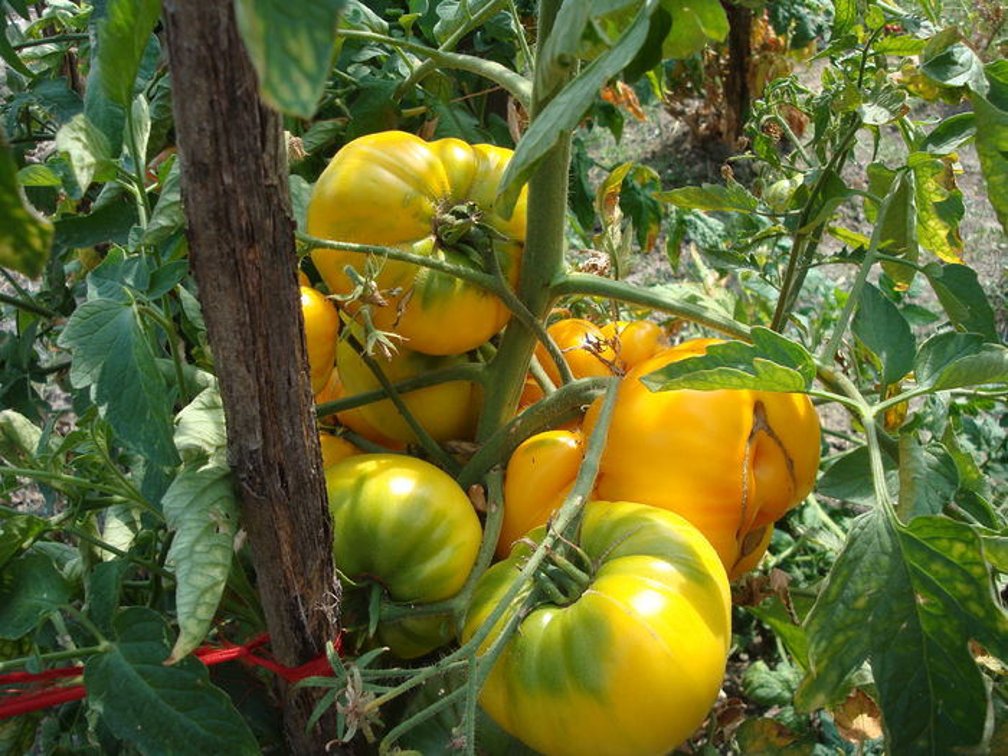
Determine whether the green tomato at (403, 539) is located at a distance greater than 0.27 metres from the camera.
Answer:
yes
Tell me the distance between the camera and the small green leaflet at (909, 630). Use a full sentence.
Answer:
Measured from the camera, the small green leaflet at (909, 630) is 0.509 metres away.
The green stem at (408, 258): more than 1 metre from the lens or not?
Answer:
no
